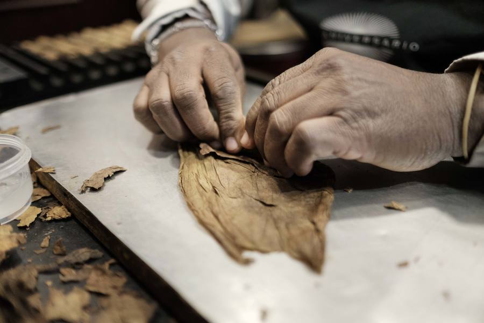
The camera is separated from the silver chain bracelet @ x=177, y=29 by 21.1 in.
The surface at x=341, y=136 appears at a camera distance of 13.6 in.
Straight-line distance, the surface at x=247, y=201 to the silver chain bracelet @ x=177, y=29: 9.9 in.
Compared with the surface at x=327, y=112, the surface at x=277, y=58 is farther from the lens by 14.5 in.
The distance between the lens and the surface at x=247, y=201 is 14.5 in.
The distance of the surface at x=341, y=136 from the surface at x=327, y=112 is about 0.8 in.
